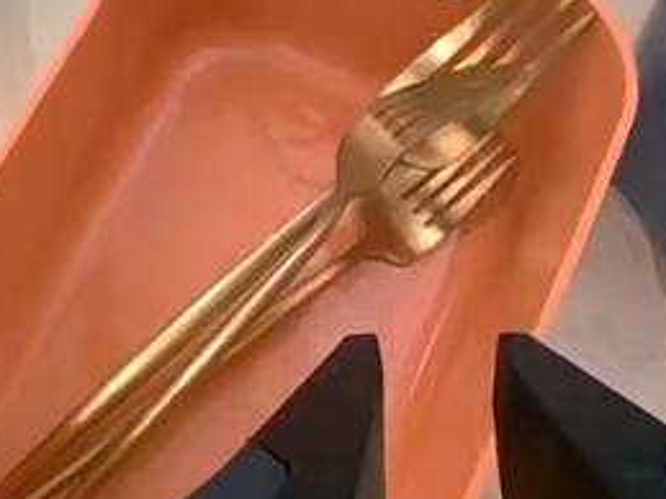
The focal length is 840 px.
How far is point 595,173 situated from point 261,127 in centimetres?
11.9

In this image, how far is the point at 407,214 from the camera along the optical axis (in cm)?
22.6

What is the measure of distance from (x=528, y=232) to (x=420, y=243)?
0.03 meters

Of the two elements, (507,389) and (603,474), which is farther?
(507,389)

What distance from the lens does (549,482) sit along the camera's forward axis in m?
0.08

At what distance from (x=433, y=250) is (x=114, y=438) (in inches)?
4.26

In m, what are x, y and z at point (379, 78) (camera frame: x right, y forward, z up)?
(0.015, 0.267, 0.055)

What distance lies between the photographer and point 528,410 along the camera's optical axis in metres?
0.09

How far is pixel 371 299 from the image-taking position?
0.26 meters

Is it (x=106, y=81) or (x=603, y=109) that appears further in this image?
(x=106, y=81)

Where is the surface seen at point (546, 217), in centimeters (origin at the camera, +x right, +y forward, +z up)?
(5.5, 21.3, 0.8)

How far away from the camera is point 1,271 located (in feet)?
0.76

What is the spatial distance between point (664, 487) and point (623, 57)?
148mm

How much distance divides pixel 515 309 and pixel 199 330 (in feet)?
0.27

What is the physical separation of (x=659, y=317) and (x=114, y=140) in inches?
7.06

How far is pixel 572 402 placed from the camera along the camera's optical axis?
3.37 inches

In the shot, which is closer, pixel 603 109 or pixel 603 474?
pixel 603 474

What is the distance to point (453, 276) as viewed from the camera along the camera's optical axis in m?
0.26

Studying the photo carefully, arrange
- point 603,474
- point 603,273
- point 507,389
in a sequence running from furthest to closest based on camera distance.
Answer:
point 603,273
point 507,389
point 603,474

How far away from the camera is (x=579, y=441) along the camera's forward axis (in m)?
0.08

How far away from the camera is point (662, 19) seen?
20.7 centimetres

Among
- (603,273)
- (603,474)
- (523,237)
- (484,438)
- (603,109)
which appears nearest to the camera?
(603,474)

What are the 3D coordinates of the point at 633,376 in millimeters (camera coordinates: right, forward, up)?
(93, 254, -39)
